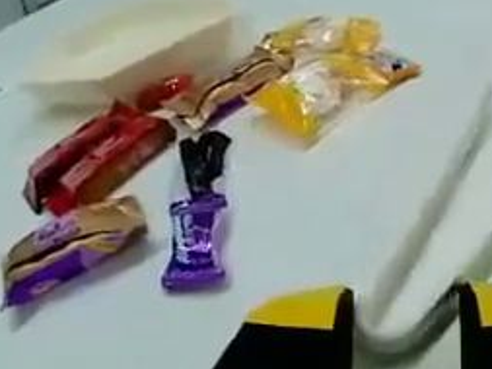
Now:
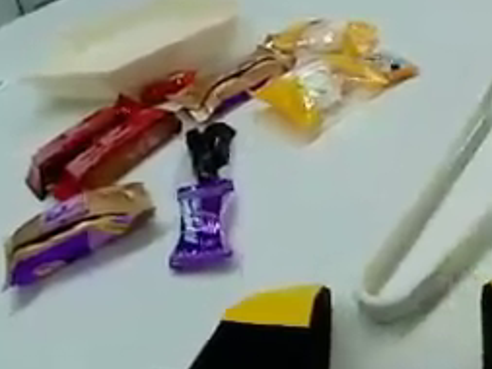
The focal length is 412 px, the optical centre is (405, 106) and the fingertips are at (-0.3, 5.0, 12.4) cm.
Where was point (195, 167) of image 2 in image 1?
[188, 181]
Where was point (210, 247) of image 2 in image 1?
[203, 266]
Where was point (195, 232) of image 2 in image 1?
[187, 251]
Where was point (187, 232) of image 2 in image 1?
[179, 251]
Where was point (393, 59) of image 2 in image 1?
[395, 58]
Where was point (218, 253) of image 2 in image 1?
[211, 272]
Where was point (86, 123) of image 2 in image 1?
[81, 132]
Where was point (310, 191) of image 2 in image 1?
[306, 203]
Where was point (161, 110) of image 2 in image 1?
[154, 118]
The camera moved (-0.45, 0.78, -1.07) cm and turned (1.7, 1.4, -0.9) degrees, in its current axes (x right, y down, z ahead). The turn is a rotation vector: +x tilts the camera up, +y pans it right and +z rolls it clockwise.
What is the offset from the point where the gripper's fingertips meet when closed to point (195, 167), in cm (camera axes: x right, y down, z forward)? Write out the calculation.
In image 1: (188, 181)
Lens distortion: too large to triangulate
Depth by eye ≈ 17.0 cm
Right of the camera ≈ -9.7 cm
Down from the camera ≈ 2.8 cm
Offset = (right, down, depth) - fingertips = (-9.7, 2.8, 17.0) - (-0.3, 5.0, 12.4) = (-9.4, -2.2, 4.6) cm
Would closing now pinch that exact spot? no
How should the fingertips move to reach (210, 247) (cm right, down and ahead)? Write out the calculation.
In image 1: (203, 266)
Lens distortion: too large to triangulate
Depth by eye ≈ 13.4 cm
Right of the camera ≈ -7.2 cm
Down from the camera ≈ 5.3 cm
Offset = (right, down, depth) - fingertips = (-7.2, 5.3, 13.4) - (-0.3, 5.0, 12.4) = (-6.9, 0.3, 1.0) cm
Would closing now pinch that exact spot? no
